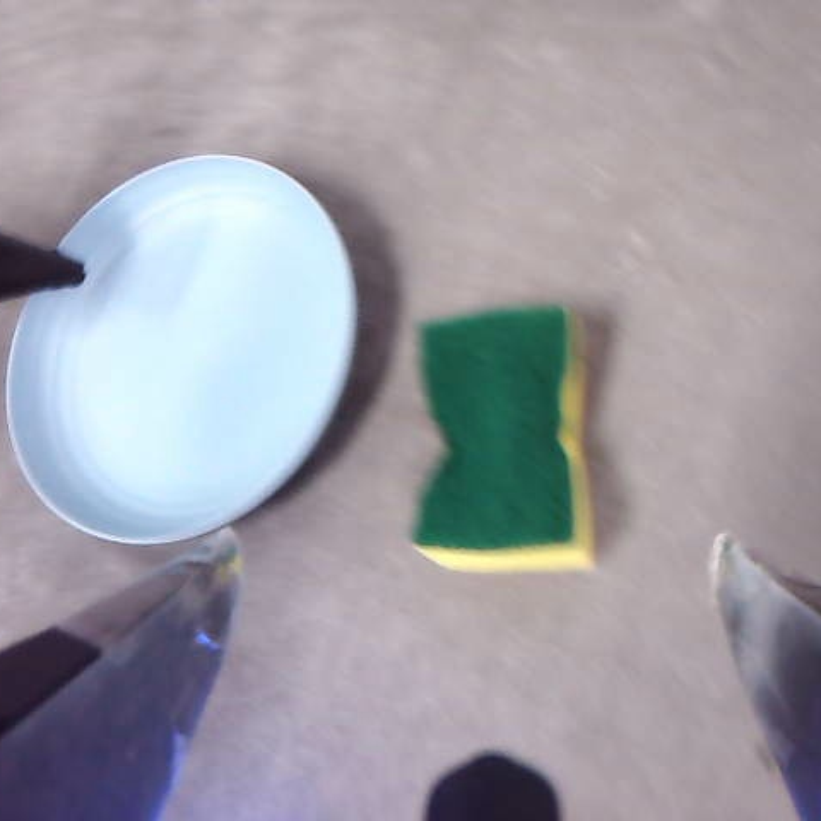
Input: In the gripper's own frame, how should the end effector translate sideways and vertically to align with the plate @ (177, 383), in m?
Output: The gripper should go 0.16 m to the left and 0.06 m down.
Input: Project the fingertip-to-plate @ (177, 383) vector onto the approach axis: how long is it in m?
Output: About 0.27 m along the axis.
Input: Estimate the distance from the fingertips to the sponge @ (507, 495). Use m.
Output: Close to 0.16 m.
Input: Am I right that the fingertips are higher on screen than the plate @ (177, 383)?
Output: No.
